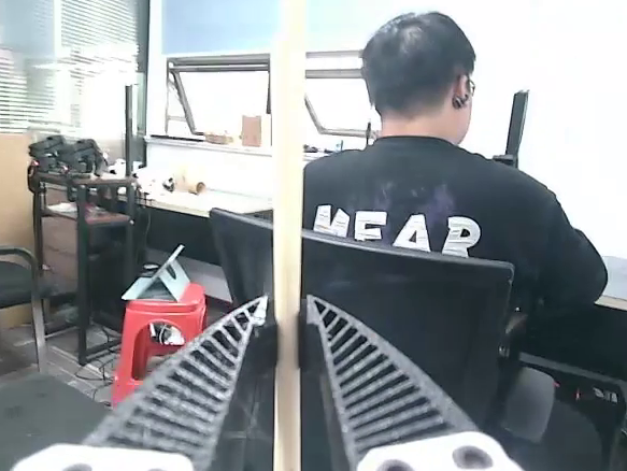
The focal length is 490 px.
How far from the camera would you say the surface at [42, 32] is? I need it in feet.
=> ~7.9 feet
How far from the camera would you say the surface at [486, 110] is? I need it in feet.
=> ~6.1 feet
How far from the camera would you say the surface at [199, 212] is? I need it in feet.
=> ~6.3 feet
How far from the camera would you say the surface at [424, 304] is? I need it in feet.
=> ~2.0 feet
